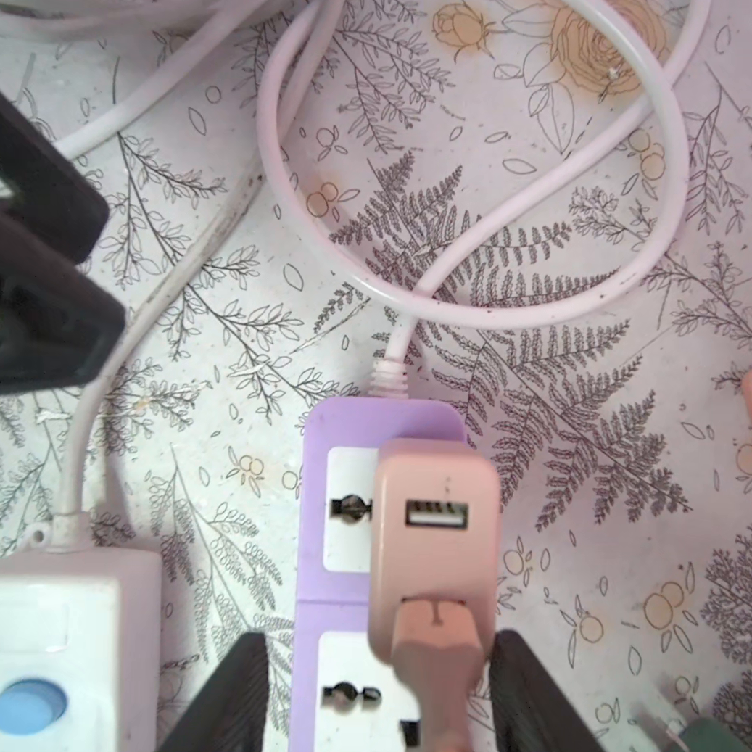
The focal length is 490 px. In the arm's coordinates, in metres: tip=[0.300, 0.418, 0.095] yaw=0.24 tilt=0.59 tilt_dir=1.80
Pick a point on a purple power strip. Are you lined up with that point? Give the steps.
Purple power strip: pixel (338, 428)
Where the gripper would land: (372, 659)
Gap right in the image ≈ -0.010 m
Gap up in the image ≈ 0.044 m
Image right, in the arm's axes = (cos(yaw), sin(yaw)) = (cos(0.24), sin(0.24)) = (0.971, 0.238)
Image up, in the arm's axes = (-sin(yaw), cos(yaw)) = (-0.238, 0.971)
Move = gap right * image right + gap up * image up = -0.010 * (0.971, 0.238) + 0.044 * (-0.238, 0.971) = (-0.020, 0.040) m
Goal = tip + move = (0.300, 0.418) + (-0.020, 0.040) = (0.280, 0.458) m
Distance to move = sqrt((-0.020)^2 + 0.040^2) = 0.045 m
Lined up (within 0.02 m)? 0.045 >= 0.02, so no
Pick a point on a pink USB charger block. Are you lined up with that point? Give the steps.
Pink USB charger block: pixel (432, 535)
Where the gripper would land: (372, 659)
Gap right in the image ≈ 0.012 m
Gap up in the image ≈ 0.022 m
Image right, in the arm's axes = (cos(yaw), sin(yaw)) = (cos(0.24), sin(0.24)) = (0.971, 0.238)
Image up, in the arm's axes = (-sin(yaw), cos(yaw)) = (-0.238, 0.971)
Move = gap right * image right + gap up * image up = 0.012 * (0.971, 0.238) + 0.022 * (-0.238, 0.971) = (0.006, 0.024) m
Goal = tip + move = (0.300, 0.418) + (0.006, 0.024) = (0.306, 0.442) m
Distance to move = sqrt(0.006^2 + 0.024^2) = 0.025 m
Lined up (within 0.02 m)? 0.025 >= 0.02, so no
